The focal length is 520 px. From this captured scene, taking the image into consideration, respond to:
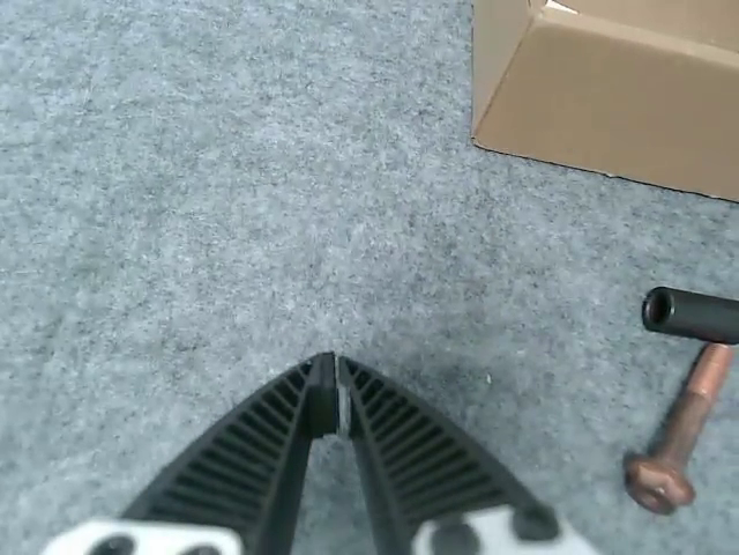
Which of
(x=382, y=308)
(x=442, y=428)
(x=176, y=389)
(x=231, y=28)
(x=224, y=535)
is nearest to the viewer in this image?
(x=224, y=535)

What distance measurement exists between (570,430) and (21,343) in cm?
18.8

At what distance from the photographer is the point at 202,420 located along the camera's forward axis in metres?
0.167

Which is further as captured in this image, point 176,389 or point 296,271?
point 296,271

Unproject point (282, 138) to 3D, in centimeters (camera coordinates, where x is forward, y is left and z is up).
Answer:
(22.3, 3.7, 6.0)

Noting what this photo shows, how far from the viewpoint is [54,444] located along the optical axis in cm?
15.7

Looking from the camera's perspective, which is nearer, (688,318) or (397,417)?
(397,417)

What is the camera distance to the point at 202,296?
0.185 meters

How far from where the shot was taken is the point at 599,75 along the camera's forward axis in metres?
0.197

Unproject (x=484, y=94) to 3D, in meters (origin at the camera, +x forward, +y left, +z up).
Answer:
(0.225, -0.050, 0.079)

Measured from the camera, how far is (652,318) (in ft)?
0.673

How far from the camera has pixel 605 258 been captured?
0.222 m

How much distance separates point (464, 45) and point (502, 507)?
0.809 feet

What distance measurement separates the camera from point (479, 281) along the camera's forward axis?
0.679 feet

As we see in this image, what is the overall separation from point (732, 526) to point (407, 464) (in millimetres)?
158

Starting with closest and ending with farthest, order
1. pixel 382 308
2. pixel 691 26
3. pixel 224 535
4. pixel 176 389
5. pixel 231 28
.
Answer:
pixel 224 535
pixel 176 389
pixel 382 308
pixel 231 28
pixel 691 26

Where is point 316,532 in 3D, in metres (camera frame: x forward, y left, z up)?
(0.158, 0.015, -0.077)

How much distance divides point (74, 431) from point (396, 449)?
114 mm

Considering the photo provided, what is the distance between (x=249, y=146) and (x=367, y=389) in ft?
0.452

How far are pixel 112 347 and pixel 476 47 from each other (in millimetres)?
214

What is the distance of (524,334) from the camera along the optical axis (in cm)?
20.0

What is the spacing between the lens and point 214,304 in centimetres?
18.5
